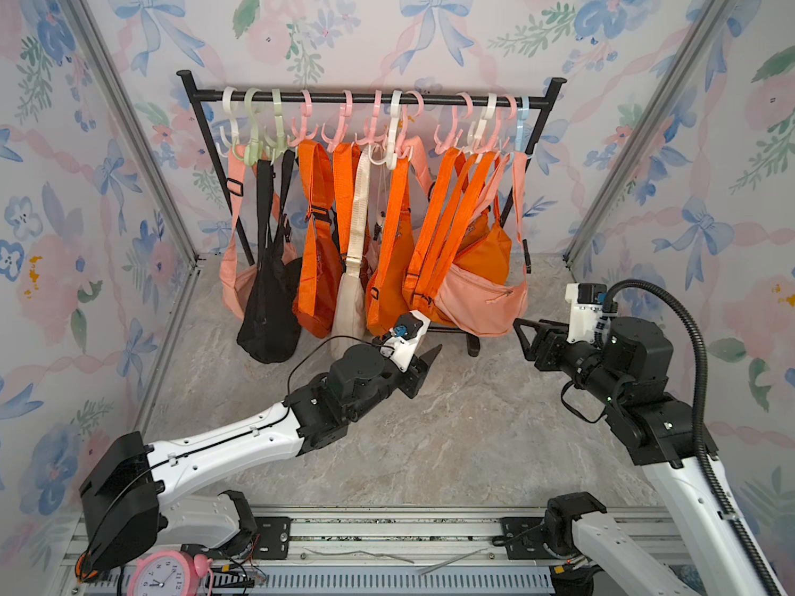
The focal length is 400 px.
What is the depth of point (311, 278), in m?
0.86
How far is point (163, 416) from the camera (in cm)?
91.2
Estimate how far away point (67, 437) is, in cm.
73.2
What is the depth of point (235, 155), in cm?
75.0
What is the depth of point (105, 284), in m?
0.85
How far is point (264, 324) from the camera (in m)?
0.84
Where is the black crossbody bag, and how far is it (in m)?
(268, 320), 0.843 m
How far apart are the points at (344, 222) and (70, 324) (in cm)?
55.4
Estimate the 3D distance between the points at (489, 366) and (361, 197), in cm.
53.6
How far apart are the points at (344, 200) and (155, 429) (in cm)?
66.4
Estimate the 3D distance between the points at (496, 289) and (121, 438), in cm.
82.3
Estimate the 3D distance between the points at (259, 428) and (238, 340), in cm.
43.4
